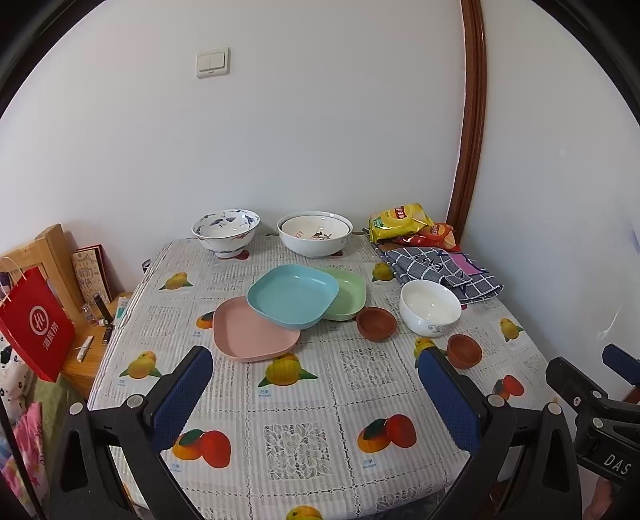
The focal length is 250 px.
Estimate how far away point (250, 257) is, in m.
0.609
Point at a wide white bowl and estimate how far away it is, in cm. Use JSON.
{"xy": [232, 237], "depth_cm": 53.7}
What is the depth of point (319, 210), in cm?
73.0
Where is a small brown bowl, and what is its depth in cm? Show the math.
Position in the image: (376, 324)
Opposite edges: (361, 309), (389, 336)
Apparent size = √((389 − 361)² + (336 − 309)²) = 39 px
Actual size ≈ 6.9 cm
Depth = focal length × actual size ÷ apparent size = 250 × 6.9 ÷ 39 = 44.2 cm
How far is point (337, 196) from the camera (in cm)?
71.3
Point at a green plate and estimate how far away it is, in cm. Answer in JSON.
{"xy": [347, 304], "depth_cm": 48.0}
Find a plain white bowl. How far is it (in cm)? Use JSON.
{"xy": [430, 307], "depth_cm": 45.1}
